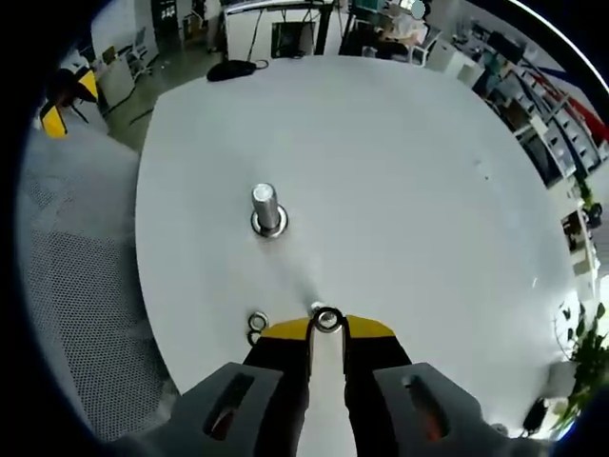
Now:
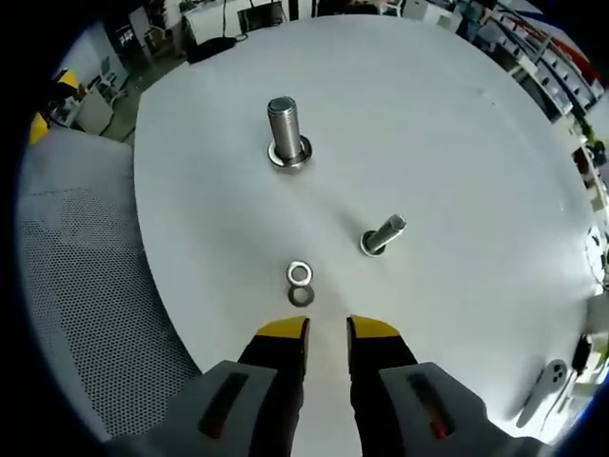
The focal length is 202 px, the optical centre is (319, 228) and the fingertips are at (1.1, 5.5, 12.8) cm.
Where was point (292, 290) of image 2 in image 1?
[250, 333]
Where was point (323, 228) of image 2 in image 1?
[284, 292]
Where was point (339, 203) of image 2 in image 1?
[302, 275]
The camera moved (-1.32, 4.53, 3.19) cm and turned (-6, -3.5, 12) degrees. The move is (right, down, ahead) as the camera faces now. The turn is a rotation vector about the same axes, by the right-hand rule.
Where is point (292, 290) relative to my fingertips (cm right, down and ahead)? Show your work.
Same point in image 1: (250, 333)
Lens distortion: too large to triangulate
Depth ≈ 14.2 cm
Right of the camera ≈ -2.0 cm
Down from the camera ≈ 4.5 cm
From the fingertips = (right, down, depth) - fingertips = (-2.0, 4.5, 14.2) - (1.1, 5.5, 12.8) = (-3.1, -1.0, 1.4) cm
Between the fingers? maybe
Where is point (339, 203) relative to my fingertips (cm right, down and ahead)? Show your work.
Same point in image 1: (302, 275)
Lens distortion: small
Without the rotation = (302, 275) rotated by (6, 3.5, -12) degrees = (322, 254)
Parallax in y = 254 - 203 = 51 px
Pixels from centre = 254 - 228 = 26 px
Depth = (focal length · move down - pixels from centre · move ahead) / parallax = (202 · 4.53 - 26 · 3.19) / 51 = (915.06 - 82.94) / 51 = 832.12 / 51 = 16.3 cm
Right of the camera = (x - centre x) · depth / focal length = (339 - 319) · 16.3 / 202 = 1.6 cm
Down from the camera = (y - centre y) · depth / focal length = (203 - 228) · 16.3 / 202 = -2.0 cm
From the fingertips = (right, down, depth) - fingertips = (1.6, -2.0, 16.3) - (1.1, 5.5, 12.8) = (0.5, -7.5, 3.5) cm
Between the fingers? no
